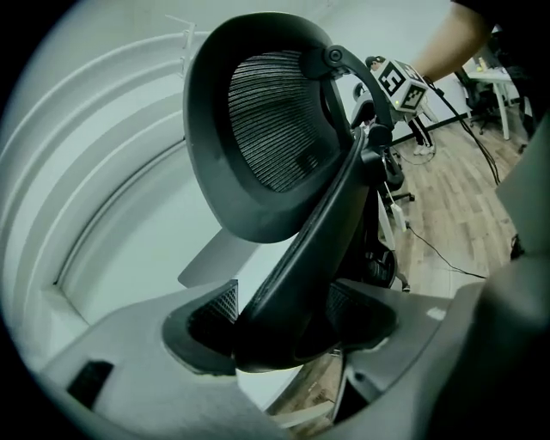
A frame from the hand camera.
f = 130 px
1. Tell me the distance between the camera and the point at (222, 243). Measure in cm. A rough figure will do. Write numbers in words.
Sixty-eight centimetres.
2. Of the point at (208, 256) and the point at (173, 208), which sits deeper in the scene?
The point at (173, 208).
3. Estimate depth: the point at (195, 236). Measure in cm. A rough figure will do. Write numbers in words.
Eighty-five centimetres.
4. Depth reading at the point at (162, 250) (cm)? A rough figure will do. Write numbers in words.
Seventy-one centimetres.
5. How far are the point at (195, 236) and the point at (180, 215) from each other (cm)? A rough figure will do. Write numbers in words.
Nineteen centimetres.
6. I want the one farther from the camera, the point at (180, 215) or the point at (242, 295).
The point at (180, 215).
